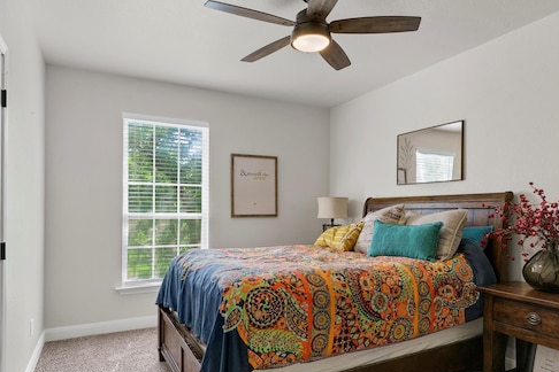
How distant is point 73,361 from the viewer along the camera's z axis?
122 inches

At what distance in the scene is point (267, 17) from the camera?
2.29 m

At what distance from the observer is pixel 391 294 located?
2239 mm

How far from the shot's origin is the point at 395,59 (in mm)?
3531

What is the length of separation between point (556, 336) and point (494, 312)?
1.29 ft

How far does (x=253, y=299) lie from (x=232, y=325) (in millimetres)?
160

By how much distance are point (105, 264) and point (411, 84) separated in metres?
3.66

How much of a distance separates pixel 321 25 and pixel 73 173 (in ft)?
9.50

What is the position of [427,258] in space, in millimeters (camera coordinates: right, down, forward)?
(1057, 523, 2638)

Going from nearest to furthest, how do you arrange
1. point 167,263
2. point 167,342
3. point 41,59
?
point 167,342 < point 41,59 < point 167,263

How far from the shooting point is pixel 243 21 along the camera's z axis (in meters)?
2.90

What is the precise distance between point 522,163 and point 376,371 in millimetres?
1935

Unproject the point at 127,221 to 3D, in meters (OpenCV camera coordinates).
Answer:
(-1.61, 0.38, 4.06)

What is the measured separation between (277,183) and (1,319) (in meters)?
3.26

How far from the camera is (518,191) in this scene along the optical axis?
2.87 meters

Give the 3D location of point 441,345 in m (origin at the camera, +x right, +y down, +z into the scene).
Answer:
(1.10, 1.08, 2.47)

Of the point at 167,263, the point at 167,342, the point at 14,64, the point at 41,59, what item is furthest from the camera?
the point at 167,263

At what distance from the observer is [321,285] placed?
2056 mm

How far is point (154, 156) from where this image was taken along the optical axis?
4.23 metres

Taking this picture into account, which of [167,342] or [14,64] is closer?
[14,64]

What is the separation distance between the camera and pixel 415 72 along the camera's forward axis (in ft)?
12.6

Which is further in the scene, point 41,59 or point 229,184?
point 229,184

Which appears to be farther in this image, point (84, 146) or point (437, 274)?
point (84, 146)
